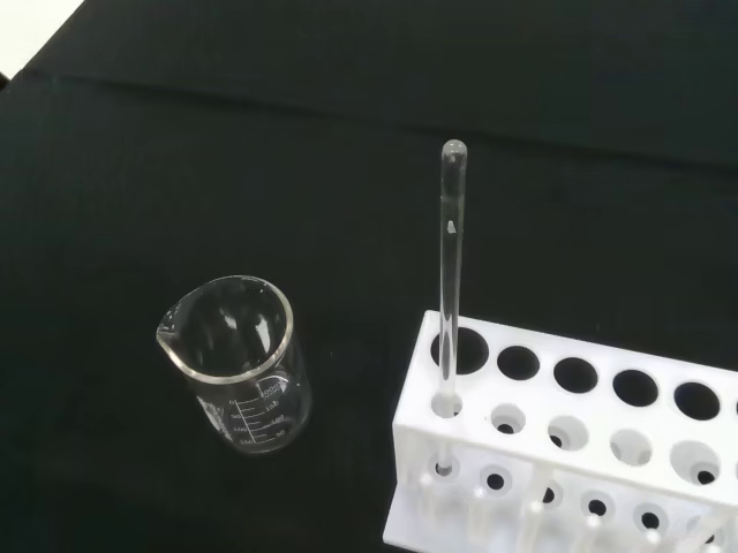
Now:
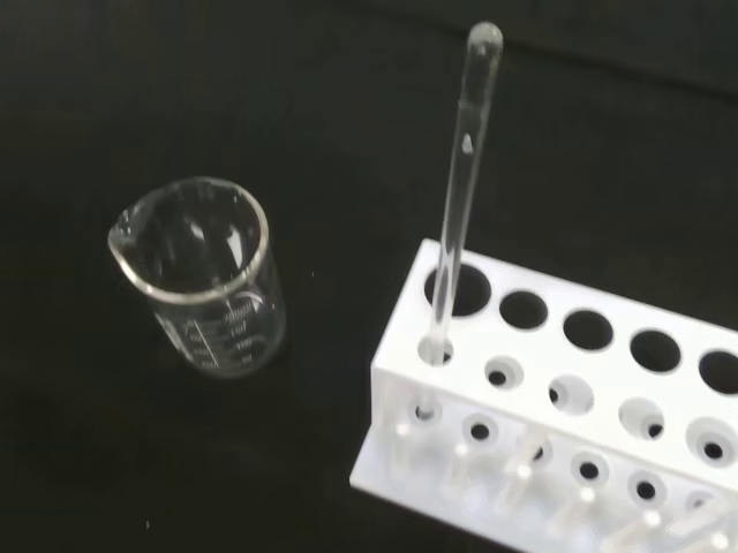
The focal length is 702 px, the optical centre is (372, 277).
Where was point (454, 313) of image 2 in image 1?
[459, 371]
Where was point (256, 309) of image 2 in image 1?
[283, 389]
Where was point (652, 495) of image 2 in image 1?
[657, 525]
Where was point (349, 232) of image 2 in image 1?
[360, 313]
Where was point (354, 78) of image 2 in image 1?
[351, 180]
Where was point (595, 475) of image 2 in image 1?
[603, 511]
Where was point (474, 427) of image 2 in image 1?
[490, 477]
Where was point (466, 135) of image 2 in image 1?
[449, 221]
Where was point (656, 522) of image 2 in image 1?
[656, 538]
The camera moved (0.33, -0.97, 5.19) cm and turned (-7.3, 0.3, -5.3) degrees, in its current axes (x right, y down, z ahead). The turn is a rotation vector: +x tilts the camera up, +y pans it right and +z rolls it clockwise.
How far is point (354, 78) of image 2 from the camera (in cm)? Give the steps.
In image 1: (351, 180)
Lens distortion: small
With the camera's turn undone = (351, 180) rotated by (7.3, -0.3, 5.3) degrees = (360, 85)
Disparity in y = 85 - 78 = 7 px, too small to triangulate
Depth by eye ≈ 50.5 cm
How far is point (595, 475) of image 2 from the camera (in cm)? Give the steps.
In image 1: (603, 511)
Lens distortion: small
With the camera's turn undone = (603, 511) rotated by (7.3, -0.3, 5.3) degrees = (573, 434)
Disparity in y = 434 - 475 = -41 px
Pixels from centre = 434 - 277 = 157 px
Depth = (focal length × move down - pixels from centre × move ahead) / disparity = (702 × (-0.97) - 157 × 5.19) / (-41) = (-680.94 - 814.83) / (-41) = -1495.77 / (-41) = 36.5 cm
